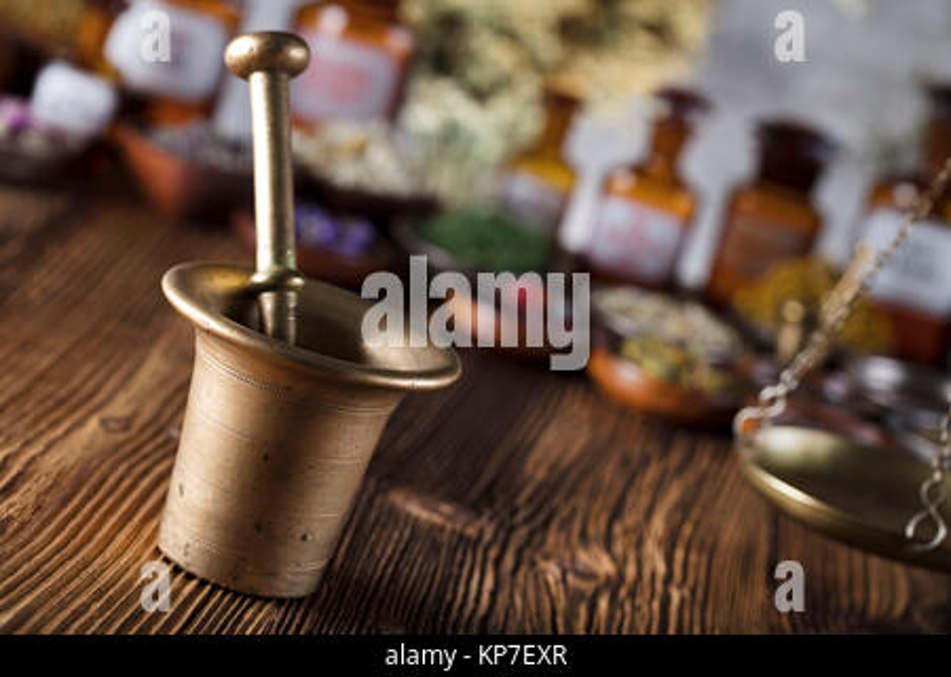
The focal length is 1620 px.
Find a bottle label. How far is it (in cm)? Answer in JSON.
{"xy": [345, 79], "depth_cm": 101.8}
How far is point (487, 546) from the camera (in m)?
0.630
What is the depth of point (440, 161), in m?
1.134
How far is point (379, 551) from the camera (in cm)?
60.4
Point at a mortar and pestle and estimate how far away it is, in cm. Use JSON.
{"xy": [277, 383], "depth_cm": 52.7}
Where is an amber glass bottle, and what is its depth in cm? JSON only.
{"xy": [649, 204], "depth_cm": 100.4}
